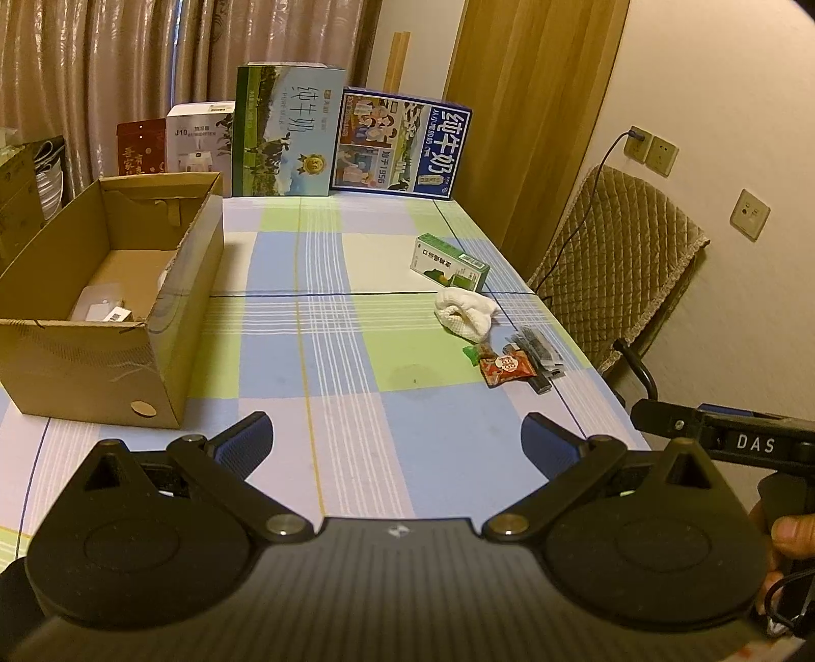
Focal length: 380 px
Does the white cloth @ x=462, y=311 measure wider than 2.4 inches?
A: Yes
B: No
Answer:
A
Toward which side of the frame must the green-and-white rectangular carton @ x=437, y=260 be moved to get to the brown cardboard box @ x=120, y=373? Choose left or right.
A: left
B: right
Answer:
A
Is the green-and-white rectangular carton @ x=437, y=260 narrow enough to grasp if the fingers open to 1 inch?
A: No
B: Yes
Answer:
A
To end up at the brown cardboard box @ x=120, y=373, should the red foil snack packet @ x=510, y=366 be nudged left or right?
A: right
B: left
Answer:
B
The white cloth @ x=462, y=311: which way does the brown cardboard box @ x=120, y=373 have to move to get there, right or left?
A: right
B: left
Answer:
A
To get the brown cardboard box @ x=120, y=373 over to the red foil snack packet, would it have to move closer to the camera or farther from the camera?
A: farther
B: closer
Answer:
A
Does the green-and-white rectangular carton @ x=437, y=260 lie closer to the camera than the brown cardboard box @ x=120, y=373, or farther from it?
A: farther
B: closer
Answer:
A
